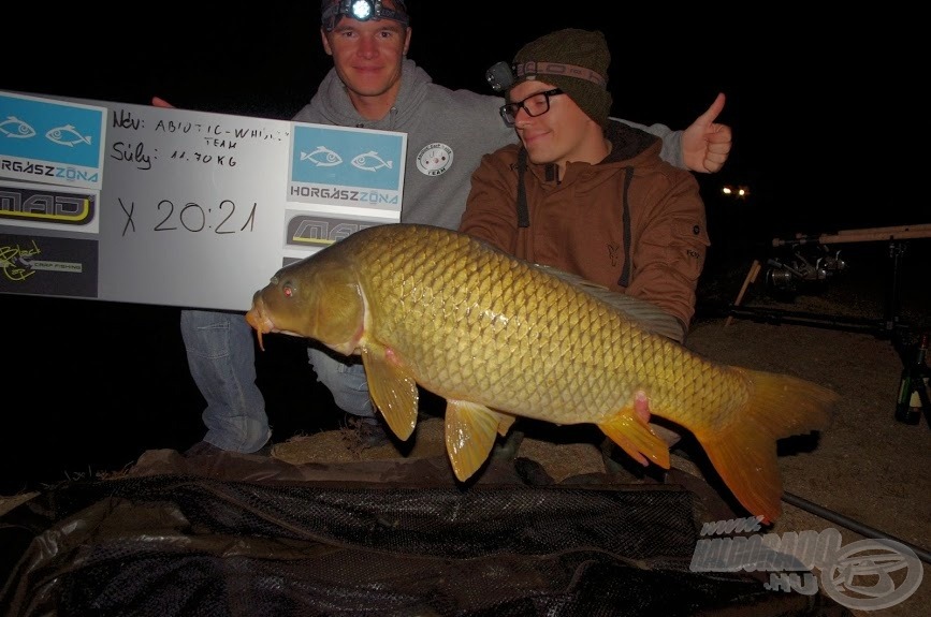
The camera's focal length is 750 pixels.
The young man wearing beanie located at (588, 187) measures 0.39 metres across.
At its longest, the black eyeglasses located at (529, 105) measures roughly 0.13 metres.
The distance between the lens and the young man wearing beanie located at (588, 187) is 1.51 metres.
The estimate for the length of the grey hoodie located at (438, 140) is 0.87 metres.
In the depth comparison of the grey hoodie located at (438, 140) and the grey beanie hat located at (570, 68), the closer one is the grey beanie hat.
